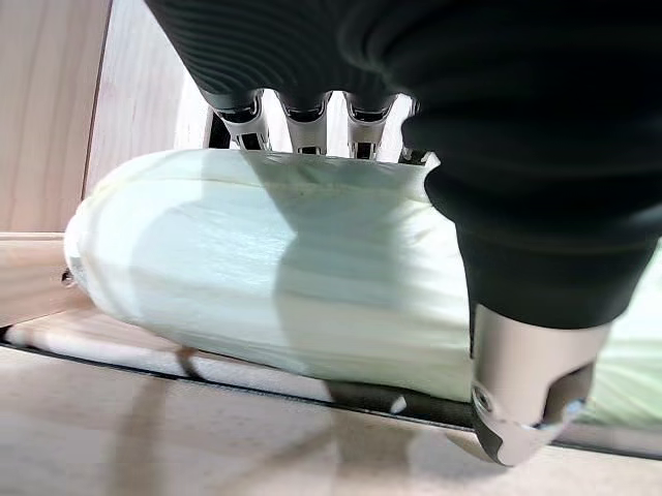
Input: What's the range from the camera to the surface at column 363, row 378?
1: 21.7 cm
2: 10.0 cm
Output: 2
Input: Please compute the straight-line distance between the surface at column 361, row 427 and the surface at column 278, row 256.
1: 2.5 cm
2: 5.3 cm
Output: 2
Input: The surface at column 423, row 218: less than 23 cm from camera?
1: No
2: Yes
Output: 2
